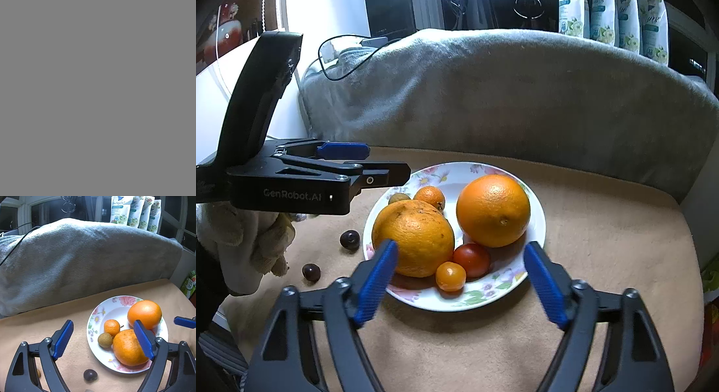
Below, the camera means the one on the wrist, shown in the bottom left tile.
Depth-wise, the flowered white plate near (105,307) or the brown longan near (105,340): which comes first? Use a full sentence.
In the comparison between the flowered white plate near (105,307) and the brown longan near (105,340), the closer to the camera is the brown longan.

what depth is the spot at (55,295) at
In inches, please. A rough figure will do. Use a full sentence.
The distance between the lens and the spot at (55,295) is 7 in.

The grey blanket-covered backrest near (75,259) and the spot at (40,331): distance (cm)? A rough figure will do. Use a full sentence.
The direct distance between the grey blanket-covered backrest near (75,259) and the spot at (40,331) works out to 18 cm.

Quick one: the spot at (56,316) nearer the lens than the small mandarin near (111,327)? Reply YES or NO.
NO

